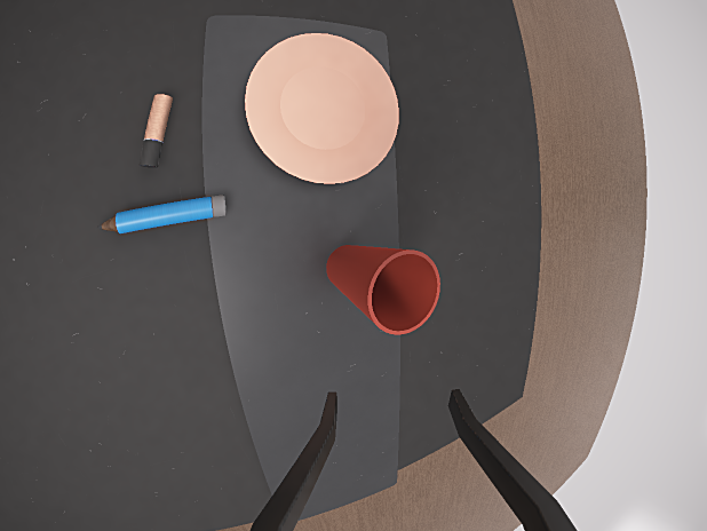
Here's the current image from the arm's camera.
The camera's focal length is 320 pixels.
farther from camera: the point at (449, 514) or the point at (159, 20)?
The point at (449, 514).
Looking at this photo, what's the depth of the point at (240, 475)?
Approximately 0.325 meters.
How far is the point at (449, 514) away from the plate at (322, 108)?
Approximately 2.755 meters.
Camera-to-point at (326, 49) range?
Approximately 0.268 meters.
Please tell me the depth of the battery at (156, 131) as seen from the camera.
Approximately 0.217 meters.
